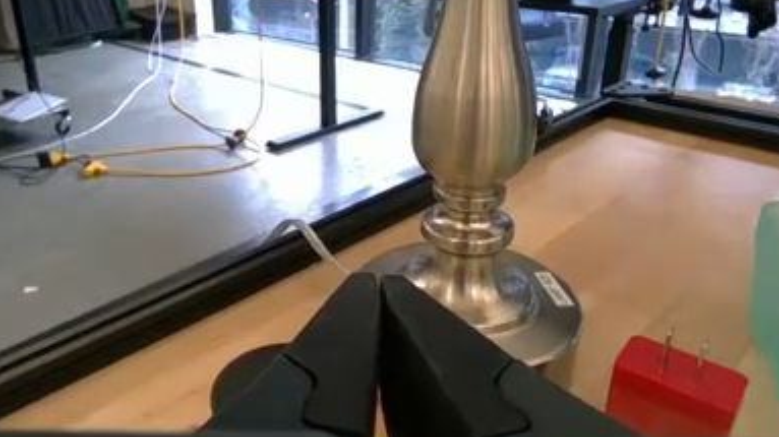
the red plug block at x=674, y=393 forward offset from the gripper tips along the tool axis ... 12.3 centimeters.
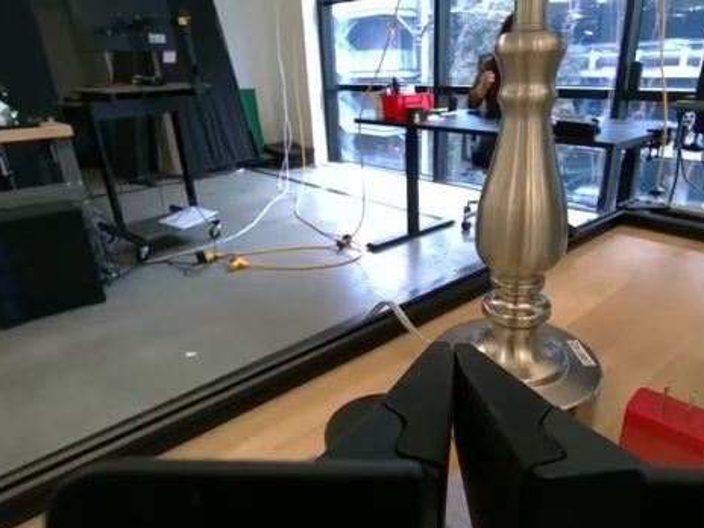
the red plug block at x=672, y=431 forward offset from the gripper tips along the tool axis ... 12.3 centimeters.
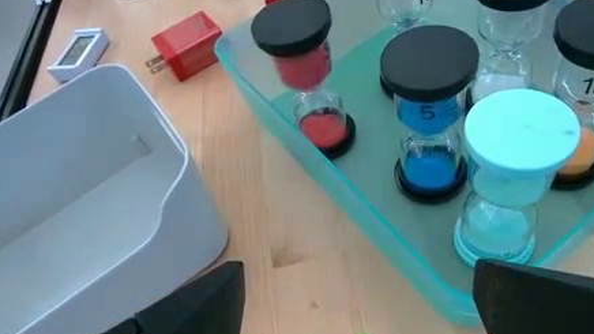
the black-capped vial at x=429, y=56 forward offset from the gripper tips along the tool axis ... 12.6 centimeters.
